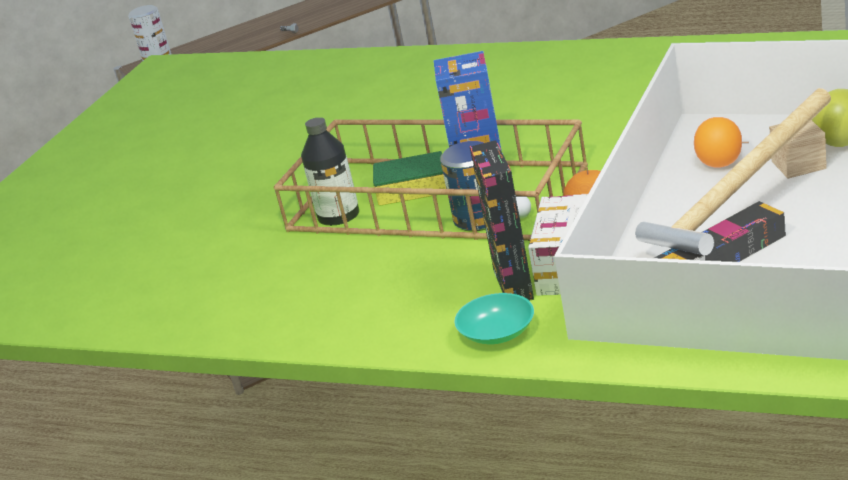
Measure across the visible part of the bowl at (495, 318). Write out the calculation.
Physical size ≈ 9.5 cm
Opposite edges: (455, 318), (531, 318)
Size in the image = 531 - 455 = 76 px
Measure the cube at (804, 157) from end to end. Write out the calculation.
Physical size ≈ 7.2 cm
Opposite edges: (785, 176), (824, 139)
Size in the image = sqrt((824 - 785)^2 + (176 - 139)^2) = 54 px
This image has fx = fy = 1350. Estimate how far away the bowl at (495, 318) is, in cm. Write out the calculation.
Distance from the camera = focal length * physical size / size in the image = 1350 * 9.5 / 76 = 168.8 cm
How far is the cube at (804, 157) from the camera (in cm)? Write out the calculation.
Distance from the camera = focal length * physical size / size in the image = 1350 * 7.2 / 54 = 180.0 cm
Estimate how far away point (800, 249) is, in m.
1.71
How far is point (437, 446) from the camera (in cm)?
298.1
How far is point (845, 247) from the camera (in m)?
1.69
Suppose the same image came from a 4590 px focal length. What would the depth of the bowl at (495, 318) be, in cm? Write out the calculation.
Distance from the camera = focal length * physical size / size in the image = 4590 * 9.5 / 76 = 573.8 cm
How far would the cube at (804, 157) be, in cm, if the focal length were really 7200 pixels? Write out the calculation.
Distance from the camera = focal length * physical size / size in the image = 7200 * 7.2 / 54 = 960.0 cm
